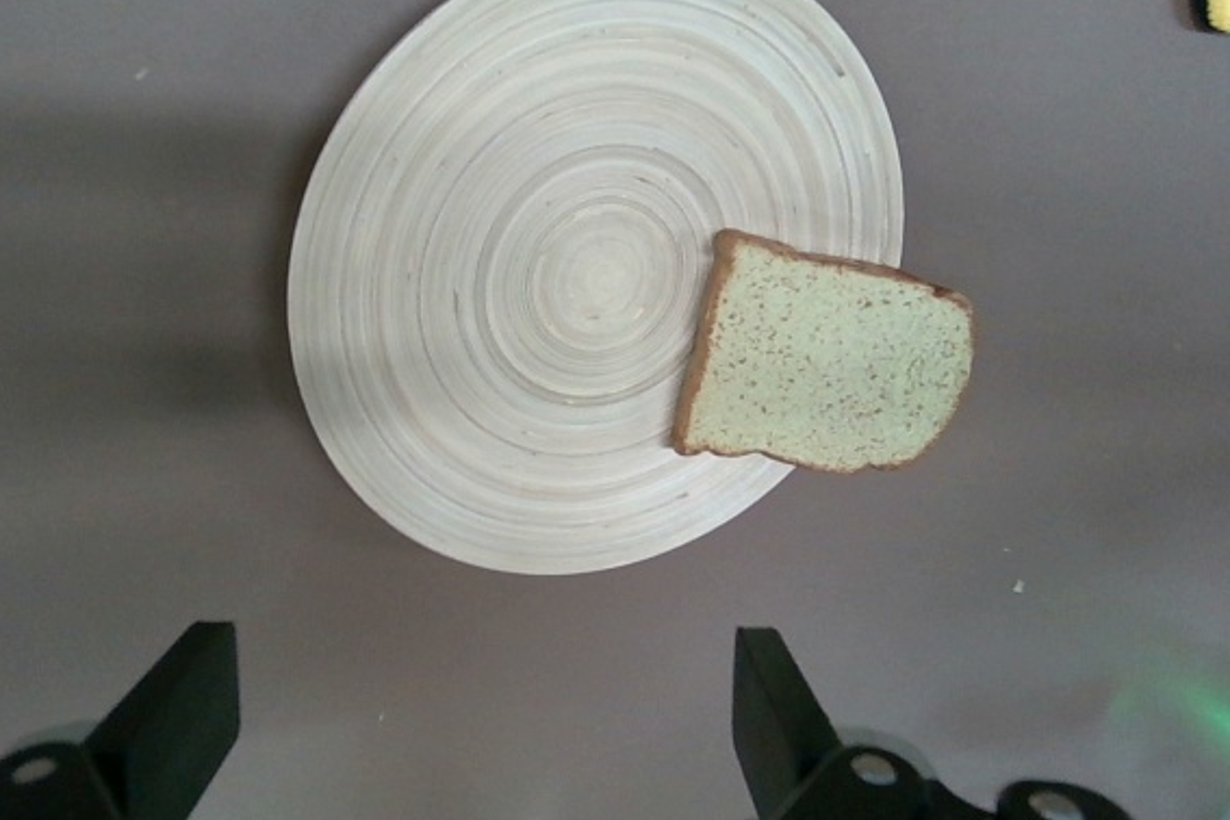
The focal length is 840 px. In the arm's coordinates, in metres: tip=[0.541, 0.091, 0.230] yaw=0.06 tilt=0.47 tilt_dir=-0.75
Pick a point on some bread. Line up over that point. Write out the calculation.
Bread: at (827, 361)
Spot straight below the gripper: (347, 286)
Error right in the image ≈ 0.223 m
Error up in the image ≈ -0.066 m
Image right, in the arm's axes = (cos(yaw), sin(yaw)) = (cos(0.06), sin(0.06)) = (0.998, 0.060)
Image up, in the arm's axes = (-sin(yaw), cos(yaw)) = (-0.060, 0.998)
Move = error right × image right + error up × image up = 0.223 × (0.998, 0.060) + (-0.066) × (-0.060, 0.998) = (0.227, -0.052) m
Goal = tip + move = (0.541, 0.091) + (0.227, -0.052) = (0.768, 0.039) m
Distance to move = √(0.227² + (-0.052)²) = 0.233 m
Lined up already (within 0.02 m)? 0.233 ≥ 0.02, so no
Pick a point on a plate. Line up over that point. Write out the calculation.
Plate: at (523, 187)
Spot straight below the gripper: (347, 286)
Error right in the image ≈ 0.082 m
Error up in the image ≈ 0.027 m
Image right, in the arm's axes = (cos(yaw), sin(yaw)) = (cos(0.06), sin(0.06)) = (0.998, 0.060)
Image up, in the arm's axes = (-sin(yaw), cos(yaw)) = (-0.060, 0.998)
Move = error right × image right + error up × image up = 0.082 × (0.998, 0.060) + 0.027 × (-0.060, 0.998) = (0.080, 0.032) m
Goal = tip + move = (0.541, 0.091) + (0.080, 0.032) = (0.621, 0.123) m
Distance to move = √(0.080² + 0.032²) = 0.086 m
Lined up already (within 0.02 m)? 0.086 ≥ 0.02, so no
